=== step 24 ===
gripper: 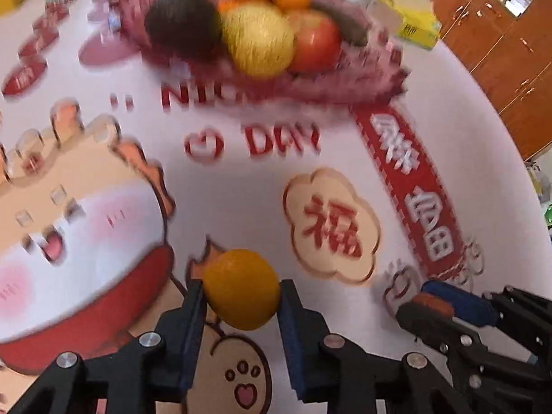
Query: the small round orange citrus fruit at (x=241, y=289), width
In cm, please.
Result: 2.9
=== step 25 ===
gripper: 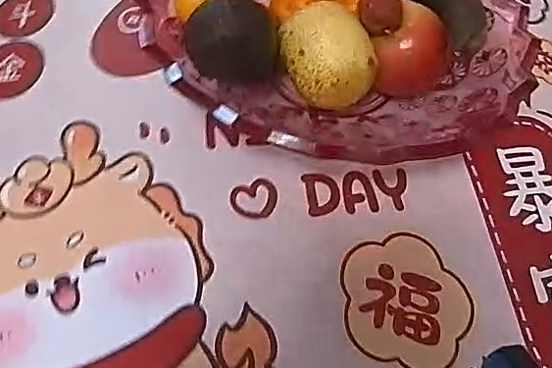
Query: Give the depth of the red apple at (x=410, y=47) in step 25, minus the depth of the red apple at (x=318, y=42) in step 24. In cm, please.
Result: 17.4
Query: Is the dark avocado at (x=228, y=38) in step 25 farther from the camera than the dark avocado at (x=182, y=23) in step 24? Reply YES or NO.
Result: YES.
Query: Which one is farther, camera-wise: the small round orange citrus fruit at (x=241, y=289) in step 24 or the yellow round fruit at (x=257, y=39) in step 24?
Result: yellow round fruit
